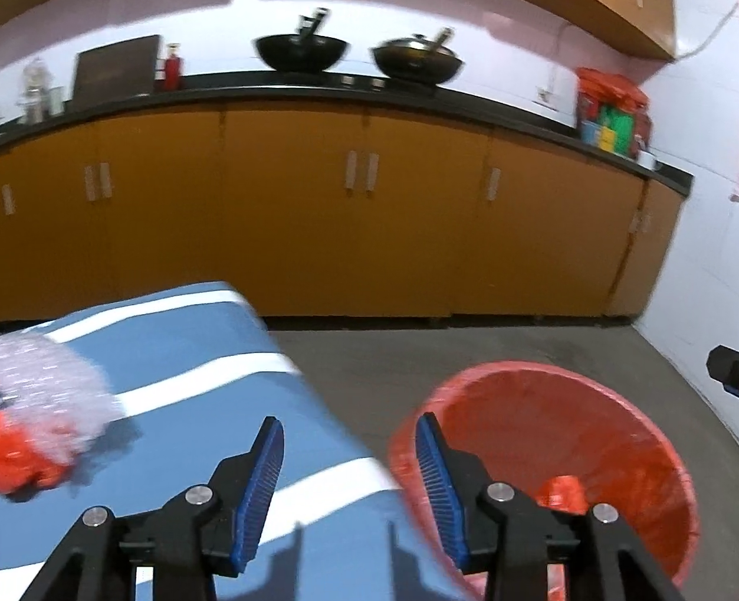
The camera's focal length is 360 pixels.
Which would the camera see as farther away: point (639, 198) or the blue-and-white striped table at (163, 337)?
point (639, 198)
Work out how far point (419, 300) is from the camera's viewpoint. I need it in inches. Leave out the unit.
47.9
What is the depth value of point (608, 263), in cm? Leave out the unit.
127.8
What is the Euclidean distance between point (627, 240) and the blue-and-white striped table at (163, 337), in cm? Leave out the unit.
161.3
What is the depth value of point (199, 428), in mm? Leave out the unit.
225
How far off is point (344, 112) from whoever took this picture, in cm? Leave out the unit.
87.2
